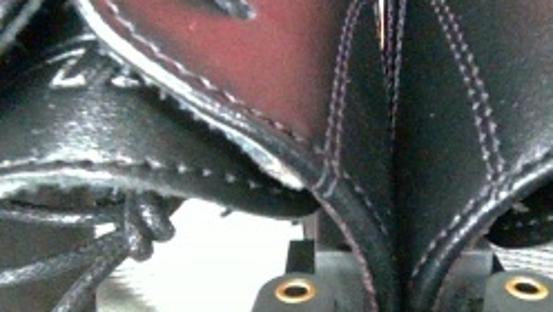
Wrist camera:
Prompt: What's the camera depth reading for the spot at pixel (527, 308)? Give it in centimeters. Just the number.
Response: 6.4

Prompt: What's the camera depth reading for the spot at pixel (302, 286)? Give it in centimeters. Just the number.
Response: 7.5

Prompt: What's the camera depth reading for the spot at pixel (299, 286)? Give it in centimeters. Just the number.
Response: 7.5

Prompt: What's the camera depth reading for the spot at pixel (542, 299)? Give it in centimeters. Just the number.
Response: 6.5

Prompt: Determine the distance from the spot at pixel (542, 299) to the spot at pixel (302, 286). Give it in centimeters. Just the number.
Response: 3.6

